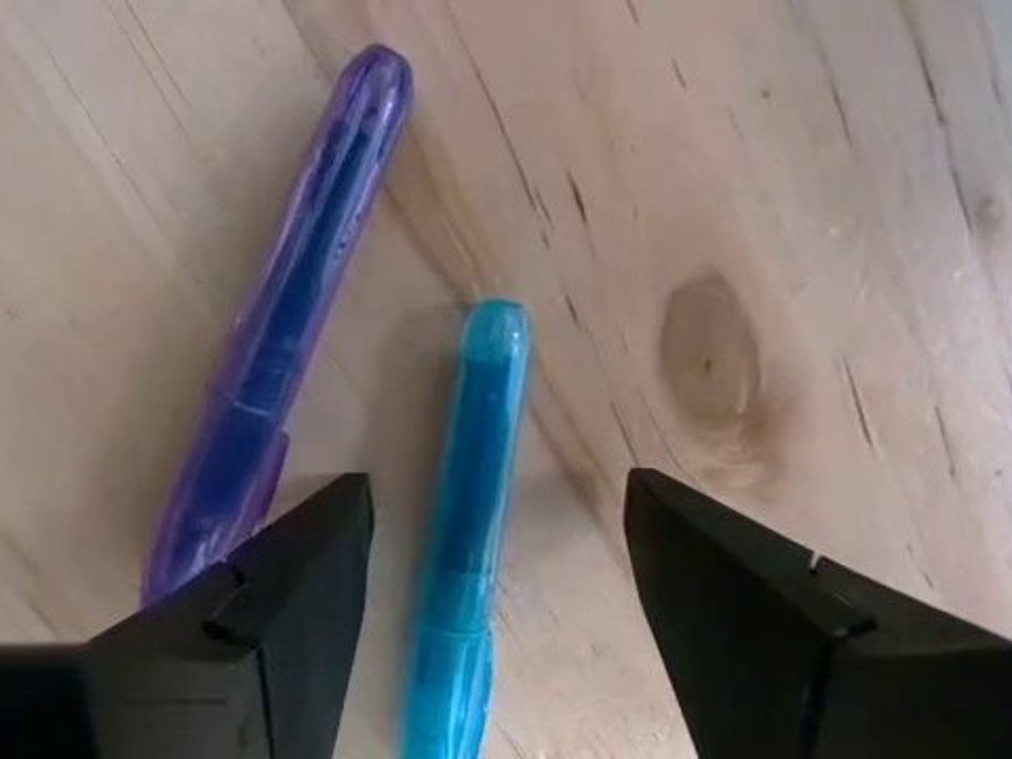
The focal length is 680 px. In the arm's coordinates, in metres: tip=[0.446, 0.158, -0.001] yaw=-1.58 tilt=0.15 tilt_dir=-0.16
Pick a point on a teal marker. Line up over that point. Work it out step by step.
Teal marker: pixel (462, 507)
Spot straight below the gripper: (506, 493)
Offset right in the image ~ -0.007 m
Offset up in the image ~ -0.001 m
Image right, in the arm's axes = (cos(yaw), sin(yaw)) = (cos(-1.58), sin(-1.58)) = (-0.009, -1.000)
Image up, in the arm's axes = (-sin(yaw), cos(yaw)) = (1.000, -0.009)
Move = offset right * image right + offset up * image up = -0.007 * (-0.009, -1.000) + (-0.001) * (1.000, -0.009) = (-0.001, 0.007) m
New position = tip + move = (0.446, 0.158) + (-0.001, 0.007) = (0.445, 0.165) m
Distance to move = sqrt((-0.001)**2 + 0.007**2) = 0.007 m
Already lined up (within 0.02 m)? 0.007 < 0.02, so yes
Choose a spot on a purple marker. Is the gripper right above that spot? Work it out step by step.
Purple marker: pixel (277, 327)
Spot straight below the gripper: (506, 493)
Offset right in the image ~ -0.034 m
Offset up in the image ~ 0.028 m
Image right, in the arm's axes = (cos(yaw), sin(yaw)) = (cos(-1.58), sin(-1.58)) = (-0.009, -1.000)
Image up, in the arm's axes = (-sin(yaw), cos(yaw)) = (1.000, -0.009)
Move = offset right * image right + offset up * image up = -0.034 * (-0.009, -1.000) + 0.028 * (1.000, -0.009) = (0.028, 0.034) m
New position = tip + move = (0.446, 0.158) + (0.028, 0.034) = (0.474, 0.192) m
Distance to move = sqrt(0.028**2 + 0.034**2) = 0.044 m
Lined up (within 0.02 m)? 0.044 >= 0.02, so no
